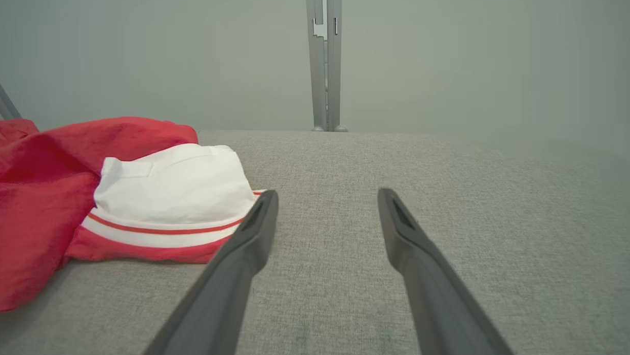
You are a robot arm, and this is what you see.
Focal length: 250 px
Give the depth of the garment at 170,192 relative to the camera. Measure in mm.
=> 214
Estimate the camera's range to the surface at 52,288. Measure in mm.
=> 185
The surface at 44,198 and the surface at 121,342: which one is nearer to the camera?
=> surface at 121,342
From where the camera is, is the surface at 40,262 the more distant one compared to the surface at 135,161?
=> Nope
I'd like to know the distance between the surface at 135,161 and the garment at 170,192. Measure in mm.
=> 69
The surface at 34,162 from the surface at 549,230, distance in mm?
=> 456
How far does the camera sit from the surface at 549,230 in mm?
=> 210
